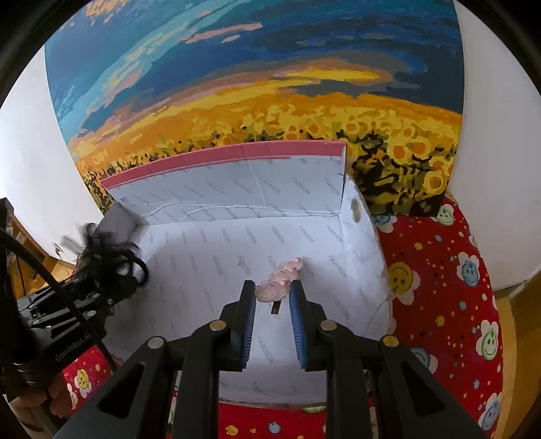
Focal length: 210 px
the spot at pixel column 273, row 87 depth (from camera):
12.8 centimeters
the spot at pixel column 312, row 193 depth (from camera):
17.6 centimeters
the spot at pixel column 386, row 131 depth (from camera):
13.4 centimeters
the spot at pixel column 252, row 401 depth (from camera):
7.5 centimeters
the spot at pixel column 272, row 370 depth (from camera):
12.0 centimeters
